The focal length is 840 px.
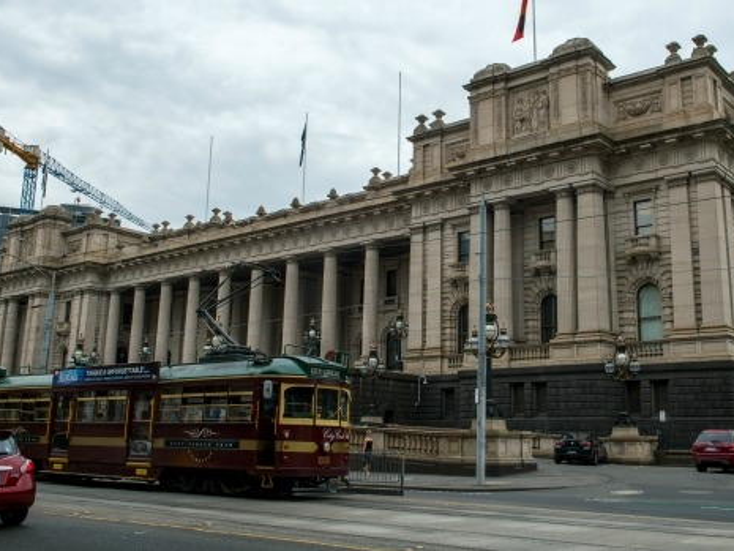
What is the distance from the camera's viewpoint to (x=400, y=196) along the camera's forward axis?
174ft

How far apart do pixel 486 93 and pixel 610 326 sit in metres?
15.0

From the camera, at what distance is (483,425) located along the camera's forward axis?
25841 mm

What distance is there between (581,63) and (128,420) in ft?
100

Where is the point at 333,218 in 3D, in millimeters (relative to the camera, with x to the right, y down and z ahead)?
(-2286, -3940, 58614)

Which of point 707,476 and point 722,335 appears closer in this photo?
point 707,476

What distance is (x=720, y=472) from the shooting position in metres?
31.0

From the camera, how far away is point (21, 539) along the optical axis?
12.3 m

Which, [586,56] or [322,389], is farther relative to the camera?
[586,56]

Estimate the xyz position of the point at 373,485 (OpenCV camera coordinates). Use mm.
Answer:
(177, 5746, 23080)

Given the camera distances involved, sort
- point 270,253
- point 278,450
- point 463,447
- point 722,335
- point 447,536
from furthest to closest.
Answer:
1. point 270,253
2. point 722,335
3. point 463,447
4. point 278,450
5. point 447,536

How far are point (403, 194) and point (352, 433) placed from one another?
23852mm

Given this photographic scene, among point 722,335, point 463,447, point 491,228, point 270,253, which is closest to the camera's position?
point 463,447

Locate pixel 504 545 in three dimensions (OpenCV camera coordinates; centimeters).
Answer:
(192, 378, 1173)

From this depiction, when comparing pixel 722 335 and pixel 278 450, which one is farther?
pixel 722 335

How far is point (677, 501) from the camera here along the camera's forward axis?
19.8m

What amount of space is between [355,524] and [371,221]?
43.2 meters

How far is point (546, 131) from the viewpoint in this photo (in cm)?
4403

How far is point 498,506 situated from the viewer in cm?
1832

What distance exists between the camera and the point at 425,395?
1867 inches

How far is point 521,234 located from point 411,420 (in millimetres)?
12189

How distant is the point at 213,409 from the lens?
2105 centimetres

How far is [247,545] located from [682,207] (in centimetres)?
3365
